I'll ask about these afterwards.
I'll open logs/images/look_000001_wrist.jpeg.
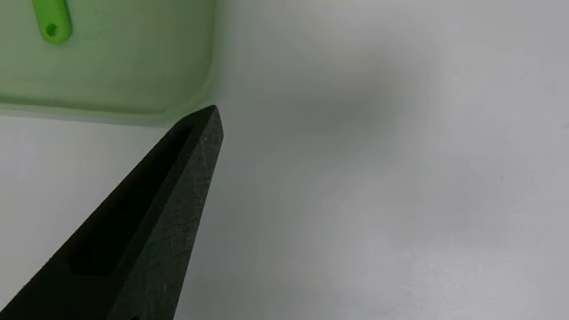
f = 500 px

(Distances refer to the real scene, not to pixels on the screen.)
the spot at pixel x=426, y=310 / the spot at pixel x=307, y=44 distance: 15.6 cm
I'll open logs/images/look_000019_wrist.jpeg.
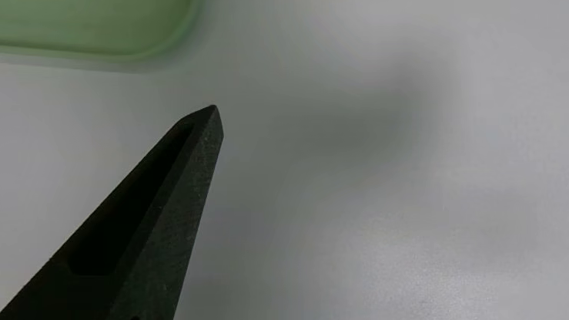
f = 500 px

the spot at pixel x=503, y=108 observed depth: 22.9 cm
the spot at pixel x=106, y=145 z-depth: 25.4 cm
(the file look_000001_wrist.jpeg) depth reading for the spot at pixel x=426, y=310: 26.1 cm
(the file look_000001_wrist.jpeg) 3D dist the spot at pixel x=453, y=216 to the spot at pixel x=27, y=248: 22.5 cm
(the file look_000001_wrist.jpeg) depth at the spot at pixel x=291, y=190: 26.9 cm
